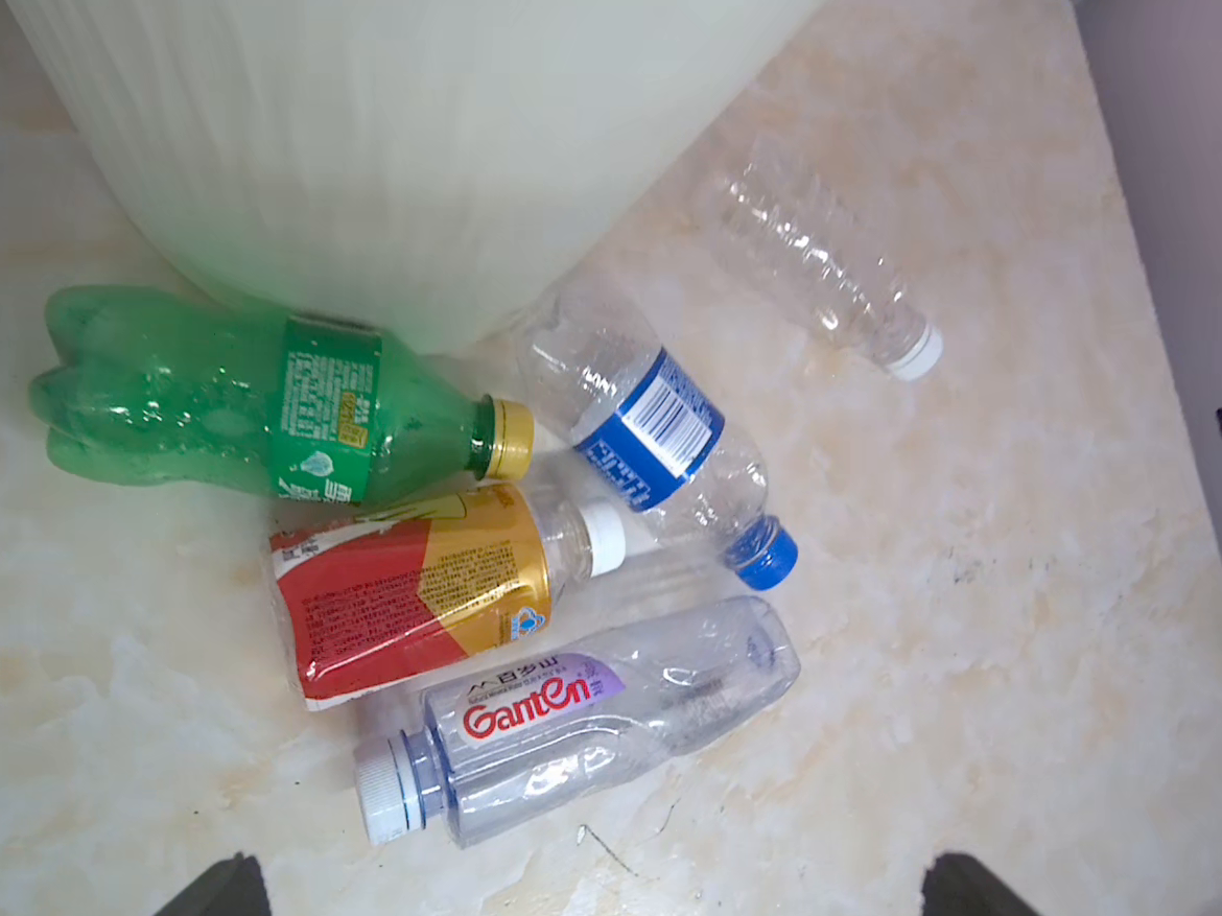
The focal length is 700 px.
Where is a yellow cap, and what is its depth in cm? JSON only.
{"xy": [510, 461], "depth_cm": 27.4}
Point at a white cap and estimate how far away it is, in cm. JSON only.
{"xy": [384, 778], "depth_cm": 23.9}
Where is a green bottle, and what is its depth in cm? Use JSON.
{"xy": [259, 399], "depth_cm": 22.6}
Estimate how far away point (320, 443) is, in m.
0.233
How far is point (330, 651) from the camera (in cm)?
22.4
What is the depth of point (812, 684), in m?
0.362
